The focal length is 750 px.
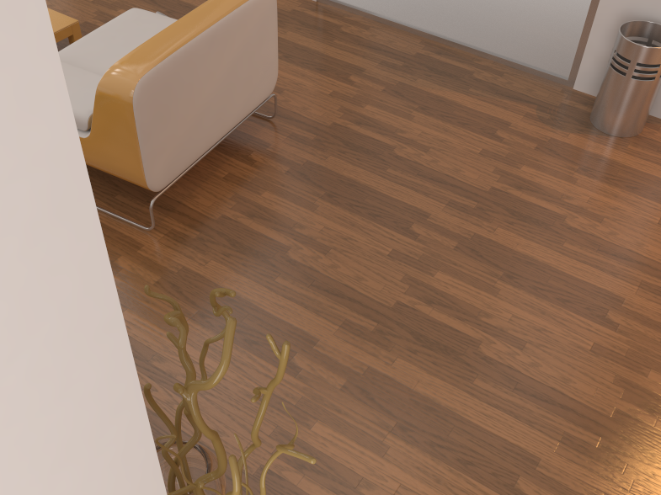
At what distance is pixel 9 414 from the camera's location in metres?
0.60

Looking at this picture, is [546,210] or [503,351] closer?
[503,351]

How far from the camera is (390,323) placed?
102 inches

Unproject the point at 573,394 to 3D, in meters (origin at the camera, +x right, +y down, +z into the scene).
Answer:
(0.78, 0.47, 2.39)

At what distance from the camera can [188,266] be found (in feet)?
9.02

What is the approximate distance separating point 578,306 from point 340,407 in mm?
970

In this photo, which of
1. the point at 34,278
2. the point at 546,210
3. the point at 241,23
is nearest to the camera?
the point at 34,278

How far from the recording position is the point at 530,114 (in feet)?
11.7

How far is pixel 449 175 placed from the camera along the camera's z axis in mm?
3202

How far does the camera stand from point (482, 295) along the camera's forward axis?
106 inches

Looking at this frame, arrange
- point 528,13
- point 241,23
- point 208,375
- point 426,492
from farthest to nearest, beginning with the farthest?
point 528,13 → point 241,23 → point 208,375 → point 426,492

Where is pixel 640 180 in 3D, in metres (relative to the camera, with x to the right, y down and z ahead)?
(1.33, -0.29, 3.22)

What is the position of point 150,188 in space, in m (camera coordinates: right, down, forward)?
(-0.66, -0.21, 2.73)

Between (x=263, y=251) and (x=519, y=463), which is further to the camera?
(x=263, y=251)

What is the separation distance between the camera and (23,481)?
2.13 ft

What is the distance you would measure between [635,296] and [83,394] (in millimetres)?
2442

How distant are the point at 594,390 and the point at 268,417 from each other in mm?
1058

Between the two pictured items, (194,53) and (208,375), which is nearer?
(208,375)

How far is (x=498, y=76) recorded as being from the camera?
3812mm

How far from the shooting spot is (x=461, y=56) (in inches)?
155

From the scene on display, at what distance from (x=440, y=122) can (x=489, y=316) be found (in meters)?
1.20

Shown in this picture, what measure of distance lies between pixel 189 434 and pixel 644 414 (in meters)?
1.42

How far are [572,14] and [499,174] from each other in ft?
3.12
